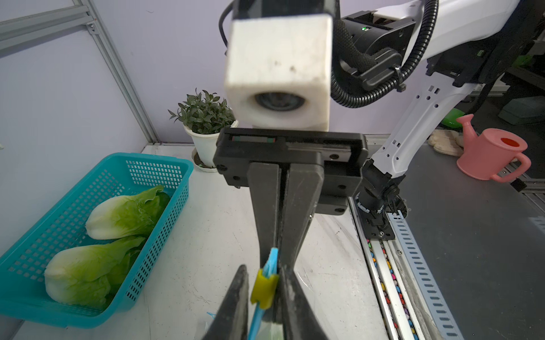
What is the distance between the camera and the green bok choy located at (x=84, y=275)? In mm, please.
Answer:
347
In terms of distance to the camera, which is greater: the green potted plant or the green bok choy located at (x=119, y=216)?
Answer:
green potted plant
